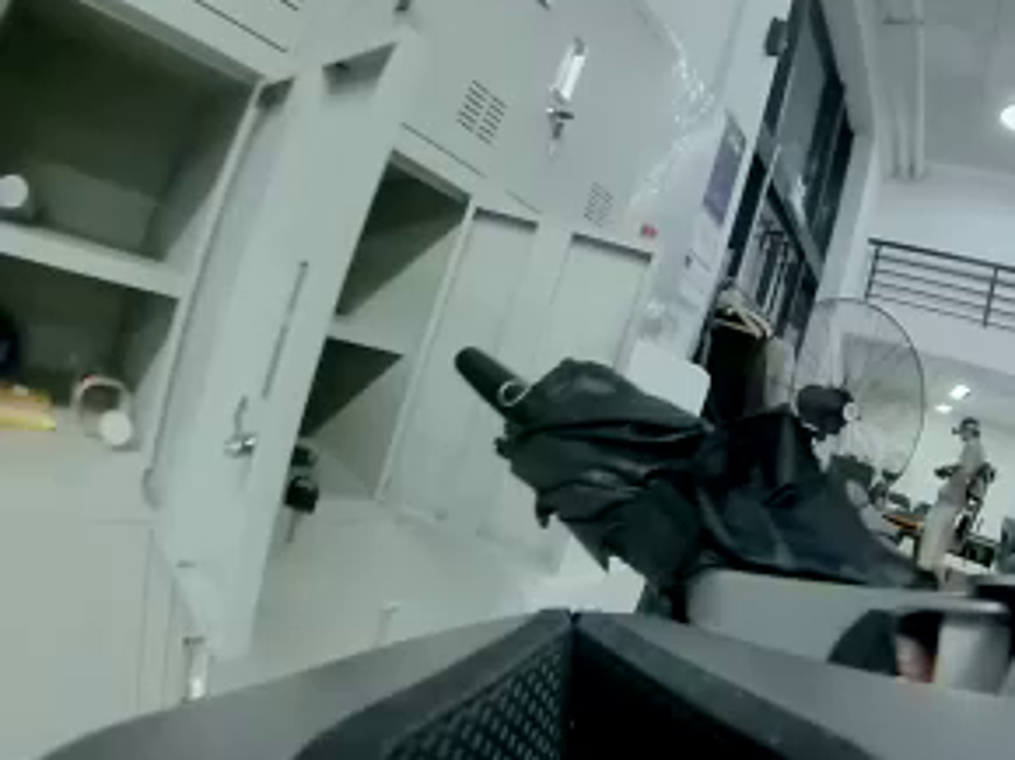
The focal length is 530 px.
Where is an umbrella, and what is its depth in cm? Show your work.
Pixel: (666, 488)
Edges: (664, 585), (705, 421)
Span in pixels = sqrt((705 - 664)^2 + (585 - 421)^2) = 169 px
Real span: about 7.3 cm
Distance from the camera = focal length * real span / span in pixels = 530 * 7.3 / 169 = 22.9 cm
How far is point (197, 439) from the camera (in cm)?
34.3
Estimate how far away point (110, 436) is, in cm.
44.9
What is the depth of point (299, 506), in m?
0.327
